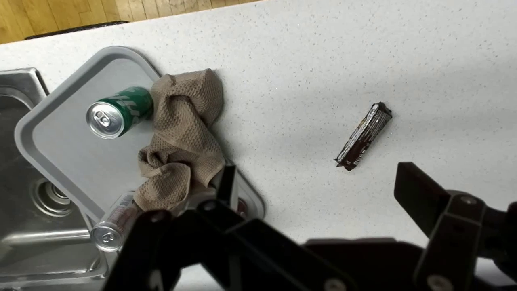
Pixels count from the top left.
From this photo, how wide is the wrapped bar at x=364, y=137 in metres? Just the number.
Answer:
0.033
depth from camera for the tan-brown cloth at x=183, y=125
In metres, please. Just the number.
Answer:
0.452
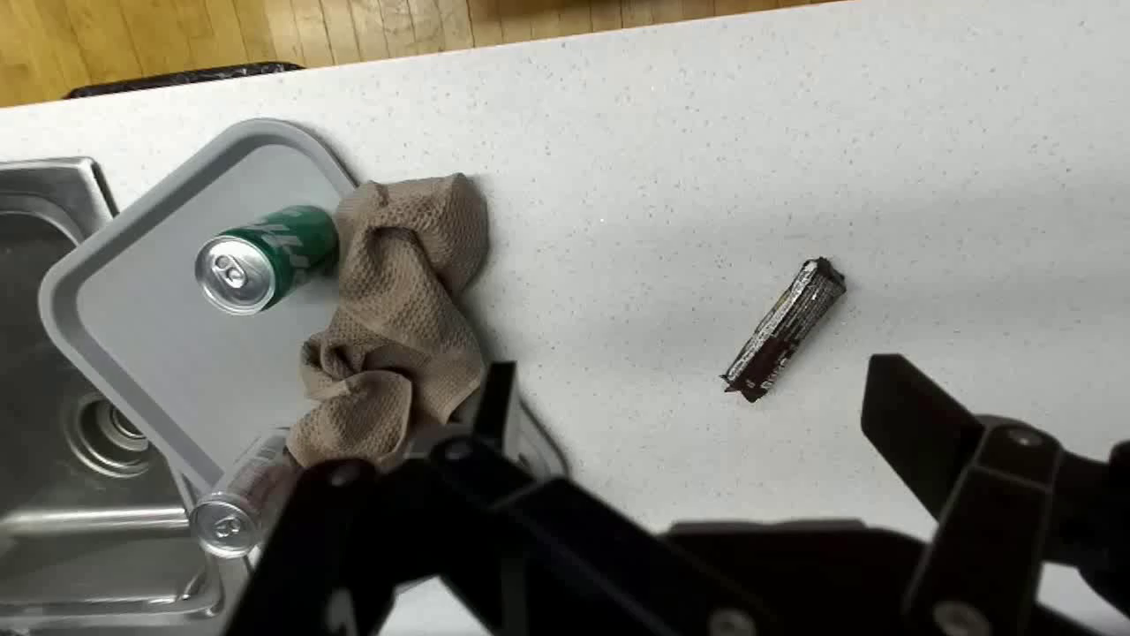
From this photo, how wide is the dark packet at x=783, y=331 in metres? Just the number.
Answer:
0.035
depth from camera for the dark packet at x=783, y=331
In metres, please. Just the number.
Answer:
0.494
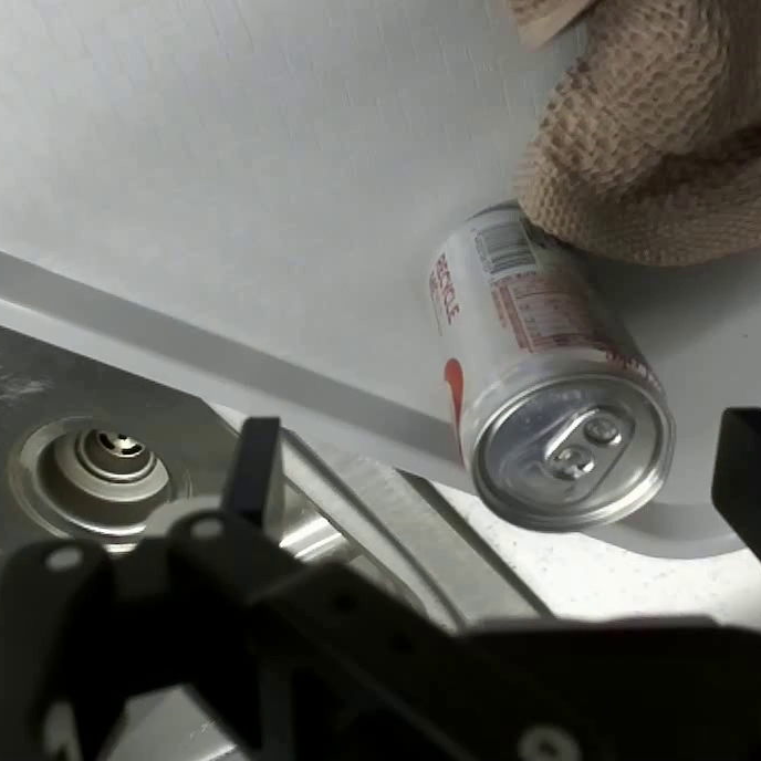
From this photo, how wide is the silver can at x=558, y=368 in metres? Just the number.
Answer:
0.051
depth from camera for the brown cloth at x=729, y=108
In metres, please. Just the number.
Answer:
0.226
